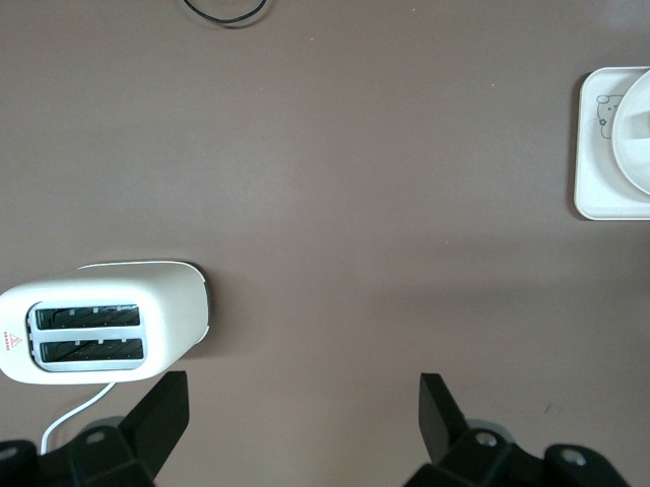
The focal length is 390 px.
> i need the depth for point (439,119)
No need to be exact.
Looks like 23 in.
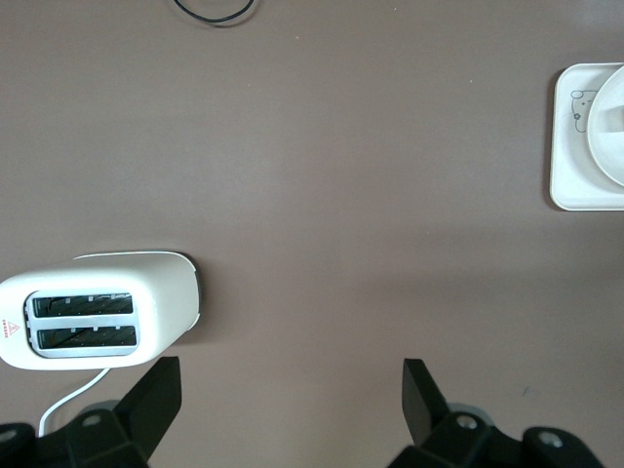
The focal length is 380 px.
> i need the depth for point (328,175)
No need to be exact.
Looks like 24 in.
